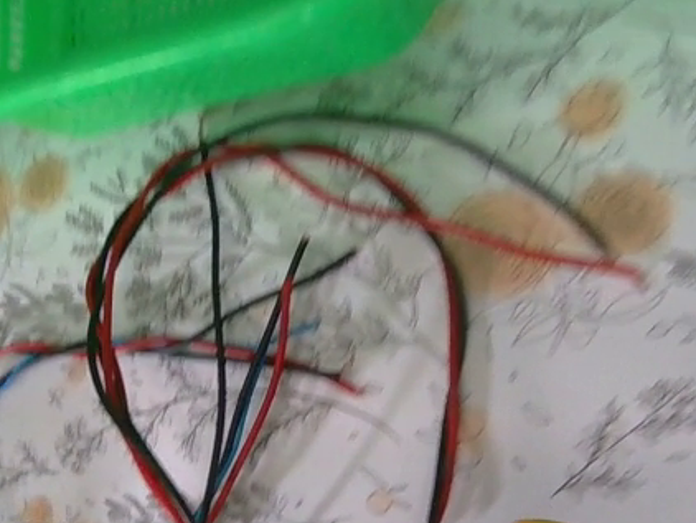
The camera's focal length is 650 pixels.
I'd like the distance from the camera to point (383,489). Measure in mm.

232 mm

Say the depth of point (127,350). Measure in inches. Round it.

11 in

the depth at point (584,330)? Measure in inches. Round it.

9 in

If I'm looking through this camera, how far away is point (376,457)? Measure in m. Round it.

0.23 m

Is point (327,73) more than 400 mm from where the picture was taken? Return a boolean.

False

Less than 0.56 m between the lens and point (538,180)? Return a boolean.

True

